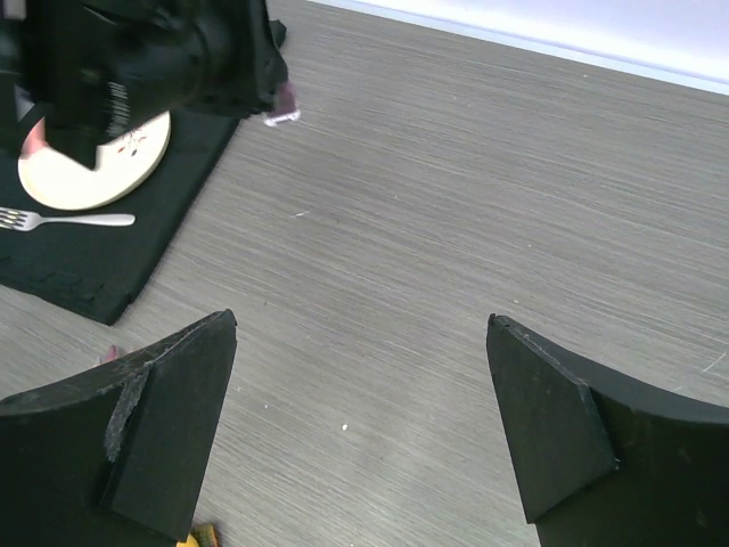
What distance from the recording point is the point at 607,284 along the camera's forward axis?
0.43m

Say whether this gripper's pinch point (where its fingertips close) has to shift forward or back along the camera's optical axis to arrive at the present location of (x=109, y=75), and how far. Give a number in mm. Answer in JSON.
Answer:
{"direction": "forward", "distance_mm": 37}

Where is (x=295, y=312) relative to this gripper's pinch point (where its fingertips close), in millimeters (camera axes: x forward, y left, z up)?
(317, 71, -24)

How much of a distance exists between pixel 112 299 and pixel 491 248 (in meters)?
0.41

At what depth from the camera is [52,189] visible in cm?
56.1

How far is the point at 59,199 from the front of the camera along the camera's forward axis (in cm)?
55.2

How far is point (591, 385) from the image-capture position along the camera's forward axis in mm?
87

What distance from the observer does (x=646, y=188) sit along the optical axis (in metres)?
0.47

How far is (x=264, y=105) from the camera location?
28.9cm

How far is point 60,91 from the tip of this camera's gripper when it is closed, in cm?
16.4

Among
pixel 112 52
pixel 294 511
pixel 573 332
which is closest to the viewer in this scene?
pixel 112 52

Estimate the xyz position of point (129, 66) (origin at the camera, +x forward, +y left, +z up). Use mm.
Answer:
(189, 101, 88)

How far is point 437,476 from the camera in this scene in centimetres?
38.9

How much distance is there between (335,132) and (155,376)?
19.64 inches

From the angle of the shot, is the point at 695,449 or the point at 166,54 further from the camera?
the point at 166,54

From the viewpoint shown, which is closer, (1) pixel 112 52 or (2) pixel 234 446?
(1) pixel 112 52

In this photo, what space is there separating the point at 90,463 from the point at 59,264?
54.6 cm

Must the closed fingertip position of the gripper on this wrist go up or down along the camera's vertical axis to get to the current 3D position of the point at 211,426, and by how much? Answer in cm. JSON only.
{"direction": "down", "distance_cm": 2.8}

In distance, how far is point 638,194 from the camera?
1.535ft

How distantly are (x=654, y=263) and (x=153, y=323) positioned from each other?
523mm

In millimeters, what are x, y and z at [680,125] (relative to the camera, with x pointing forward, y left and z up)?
(493, -351, 164)

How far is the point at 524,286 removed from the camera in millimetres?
445

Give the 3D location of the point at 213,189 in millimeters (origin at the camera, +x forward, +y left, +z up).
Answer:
(545, 187, 102)

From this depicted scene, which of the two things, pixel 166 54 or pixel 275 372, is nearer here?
pixel 166 54

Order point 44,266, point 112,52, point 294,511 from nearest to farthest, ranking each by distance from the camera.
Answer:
point 112,52 < point 294,511 < point 44,266

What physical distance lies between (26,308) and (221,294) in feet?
0.79

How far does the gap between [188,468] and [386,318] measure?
1.125 feet
